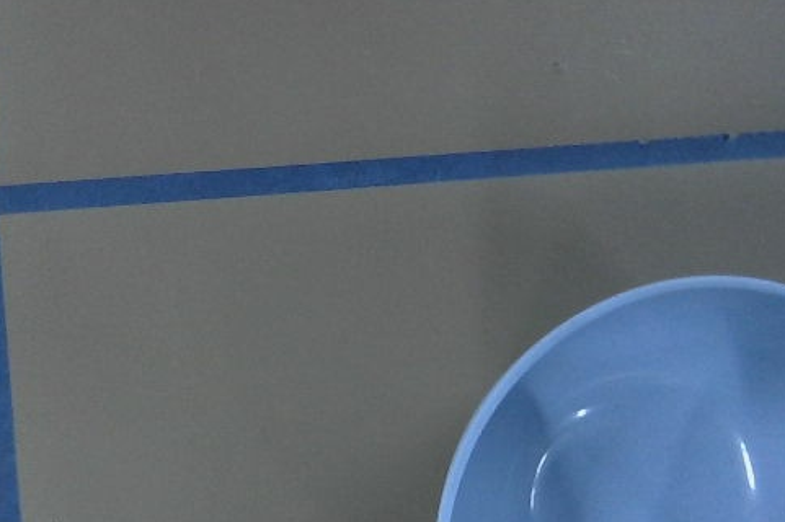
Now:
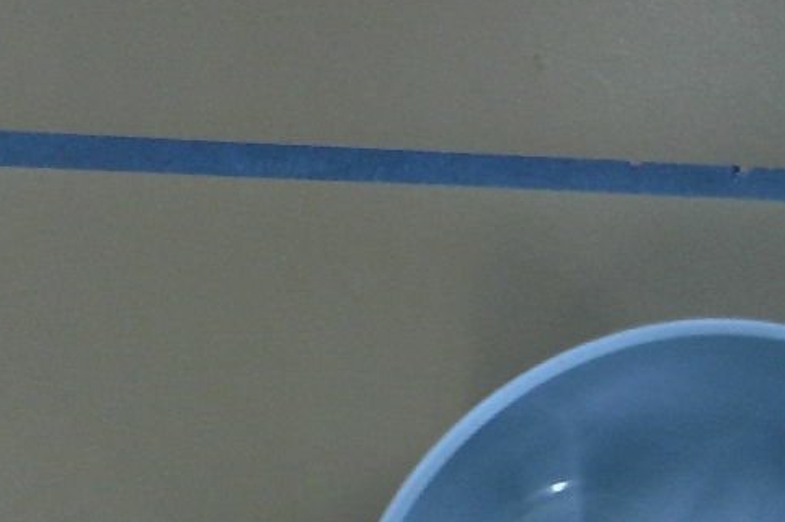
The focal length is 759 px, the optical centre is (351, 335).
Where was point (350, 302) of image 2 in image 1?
[426, 279]
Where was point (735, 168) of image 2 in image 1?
[725, 136]
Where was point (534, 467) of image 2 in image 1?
[584, 392]
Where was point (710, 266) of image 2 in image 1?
[711, 218]
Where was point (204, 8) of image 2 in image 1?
[287, 58]
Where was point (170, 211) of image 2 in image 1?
[279, 223]
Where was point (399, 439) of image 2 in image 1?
[476, 382]
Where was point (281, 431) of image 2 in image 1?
[384, 385]
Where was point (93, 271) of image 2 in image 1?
[226, 277]
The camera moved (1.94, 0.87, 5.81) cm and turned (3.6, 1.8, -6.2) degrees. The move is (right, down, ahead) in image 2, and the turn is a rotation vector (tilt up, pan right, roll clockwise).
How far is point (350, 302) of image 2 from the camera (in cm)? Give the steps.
Match in image 1: (426, 279)
Lens distortion: small
Corrected for the turn = (426, 279) rotated by (-3.6, -1.8, 6.2) degrees = (405, 334)
Shift in x = 405 - 350 = 55 px
Pixels from centre = 405 - 351 = 54 px
Depth = (focal length * move right - pixels from centre * move ahead) / shift = (759 * 1.94 - 54 * 5.81) / 55 = (1472.46 - 313.74) / 55 = 1158.72 / 55 = 21.1 cm
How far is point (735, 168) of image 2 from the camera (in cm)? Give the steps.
Match in image 1: (725, 136)
Lens distortion: small
Corrected for the turn = (725, 136) rotated by (-3.6, -1.8, 6.2) degrees = (708, 228)
Shift in y = 228 - 168 = 60 px
Pixels from centre = 228 - 335 = -107 px
Depth = (focal length * move down - pixels from centre * move ahead) / shift = (759 * 0.87 - (-107) * 5.81) / 60 = (660.33 - (-621.67)) / 60 = 1282 / 60 = 21.4 cm
